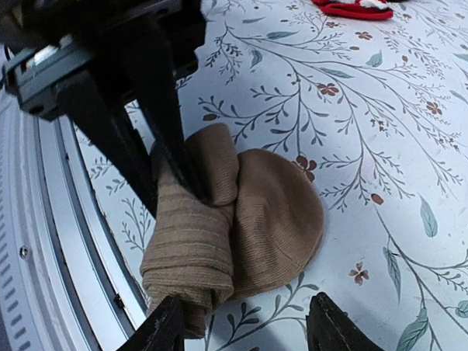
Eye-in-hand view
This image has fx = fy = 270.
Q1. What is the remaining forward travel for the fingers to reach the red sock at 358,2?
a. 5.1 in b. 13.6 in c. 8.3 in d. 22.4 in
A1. c.

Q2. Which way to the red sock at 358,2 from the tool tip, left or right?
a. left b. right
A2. b.

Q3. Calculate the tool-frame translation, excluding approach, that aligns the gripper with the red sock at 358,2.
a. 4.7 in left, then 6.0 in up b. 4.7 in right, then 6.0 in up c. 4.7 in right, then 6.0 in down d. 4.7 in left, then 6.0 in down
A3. b.

